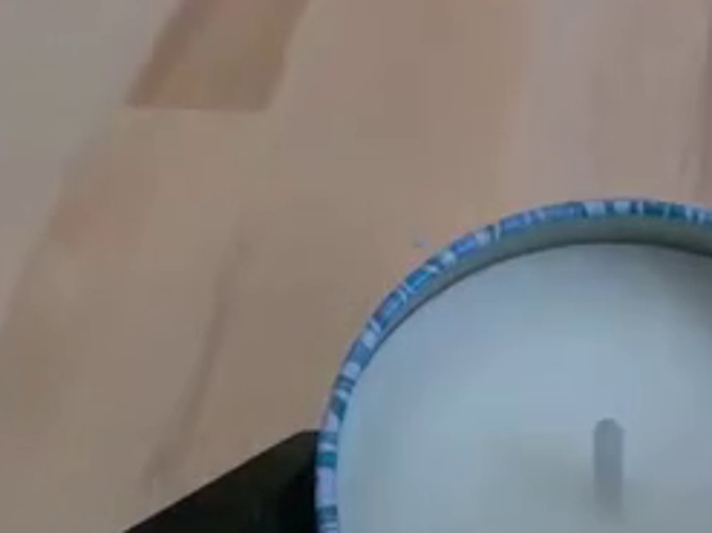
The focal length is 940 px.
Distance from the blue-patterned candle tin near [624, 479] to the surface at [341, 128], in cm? 11.1 cm
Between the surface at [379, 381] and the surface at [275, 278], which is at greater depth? the surface at [275, 278]
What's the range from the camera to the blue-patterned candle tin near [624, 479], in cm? 9.3 cm
